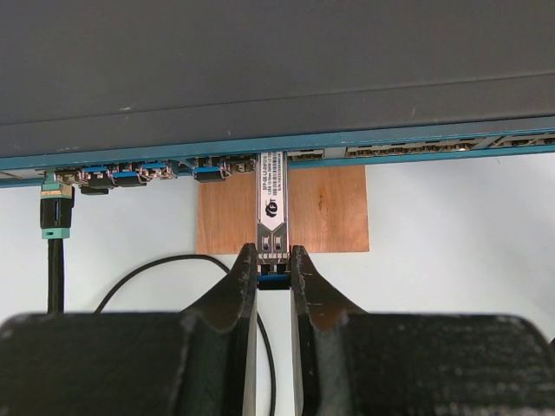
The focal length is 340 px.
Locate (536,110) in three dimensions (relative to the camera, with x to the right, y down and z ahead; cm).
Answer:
(9.7, -3.8, 12.7)

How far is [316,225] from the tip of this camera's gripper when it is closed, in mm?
285

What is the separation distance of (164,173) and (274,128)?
5.8 cm

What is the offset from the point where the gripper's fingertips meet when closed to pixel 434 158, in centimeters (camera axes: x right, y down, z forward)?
(7.9, -4.4, 1.9)

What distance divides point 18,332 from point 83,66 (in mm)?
157

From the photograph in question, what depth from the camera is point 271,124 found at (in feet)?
0.458

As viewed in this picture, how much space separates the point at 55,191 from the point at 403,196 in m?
0.380

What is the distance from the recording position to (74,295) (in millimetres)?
452

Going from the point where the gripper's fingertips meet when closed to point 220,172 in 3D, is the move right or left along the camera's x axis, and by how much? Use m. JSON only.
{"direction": "left", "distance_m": 0.025}

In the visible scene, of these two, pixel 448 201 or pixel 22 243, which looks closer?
pixel 448 201

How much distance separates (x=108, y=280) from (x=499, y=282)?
501mm

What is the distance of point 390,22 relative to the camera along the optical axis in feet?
0.459

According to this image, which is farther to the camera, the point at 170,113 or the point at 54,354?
the point at 170,113

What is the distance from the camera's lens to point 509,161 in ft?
1.411

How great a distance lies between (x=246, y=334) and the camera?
72mm

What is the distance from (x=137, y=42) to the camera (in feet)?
0.497

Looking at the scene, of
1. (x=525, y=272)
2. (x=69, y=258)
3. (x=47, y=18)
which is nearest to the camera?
(x=47, y=18)

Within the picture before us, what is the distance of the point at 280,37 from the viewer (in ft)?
0.473

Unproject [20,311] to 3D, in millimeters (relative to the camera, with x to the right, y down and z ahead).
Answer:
(-353, 137, 455)

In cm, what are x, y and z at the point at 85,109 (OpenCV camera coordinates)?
(-8.8, -4.6, 15.1)

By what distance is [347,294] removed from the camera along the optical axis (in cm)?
42.7

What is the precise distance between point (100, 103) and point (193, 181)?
311 mm

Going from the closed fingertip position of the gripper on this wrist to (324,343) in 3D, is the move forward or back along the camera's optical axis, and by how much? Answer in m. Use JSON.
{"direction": "back", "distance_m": 0.104}

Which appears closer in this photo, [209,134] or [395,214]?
[209,134]

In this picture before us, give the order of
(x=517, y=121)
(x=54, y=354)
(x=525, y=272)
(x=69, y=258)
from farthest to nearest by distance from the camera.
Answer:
(x=69, y=258) > (x=525, y=272) > (x=517, y=121) > (x=54, y=354)

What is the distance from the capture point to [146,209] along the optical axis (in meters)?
0.460

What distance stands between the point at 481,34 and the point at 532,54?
0.020 m
